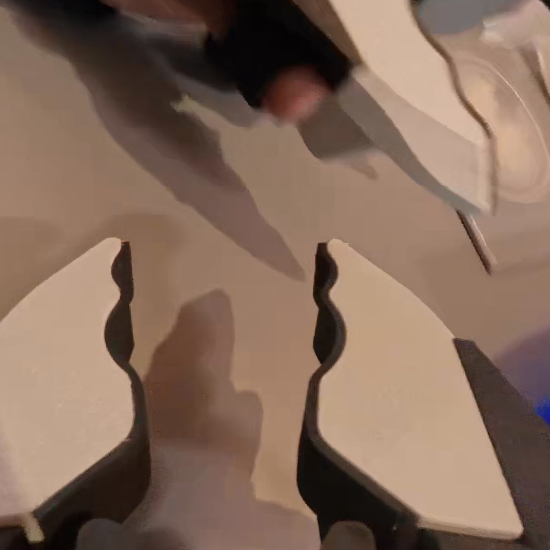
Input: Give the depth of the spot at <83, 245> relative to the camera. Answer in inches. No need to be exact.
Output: I'd estimate 7 inches.
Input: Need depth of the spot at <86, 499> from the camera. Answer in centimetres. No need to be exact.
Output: The spot at <86, 499> sits about 6 centimetres away.
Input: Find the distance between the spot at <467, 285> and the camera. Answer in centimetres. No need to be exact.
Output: Roughly 26 centimetres.
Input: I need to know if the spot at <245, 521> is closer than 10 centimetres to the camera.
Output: Nope
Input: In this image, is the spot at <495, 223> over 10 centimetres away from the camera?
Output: Yep
